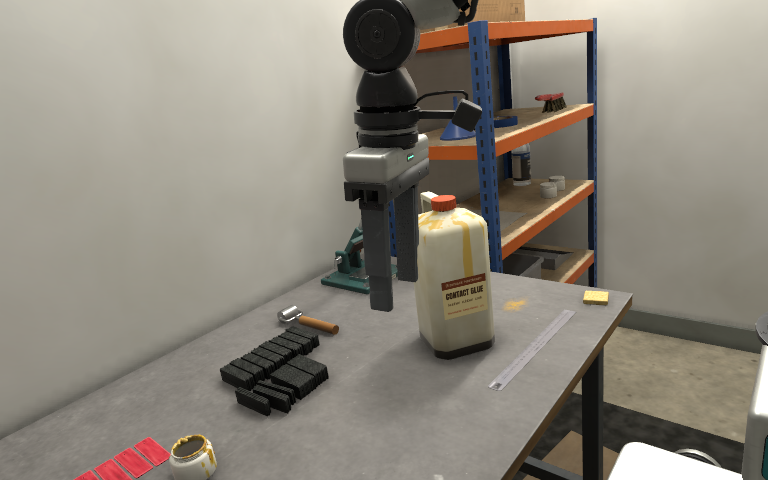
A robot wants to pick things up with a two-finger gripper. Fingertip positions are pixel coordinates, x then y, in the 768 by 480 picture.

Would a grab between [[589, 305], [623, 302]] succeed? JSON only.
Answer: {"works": false, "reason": "slips"}

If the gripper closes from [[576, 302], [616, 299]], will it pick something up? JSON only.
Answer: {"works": true}

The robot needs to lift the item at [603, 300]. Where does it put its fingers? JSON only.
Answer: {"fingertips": [[579, 298], [613, 300]]}

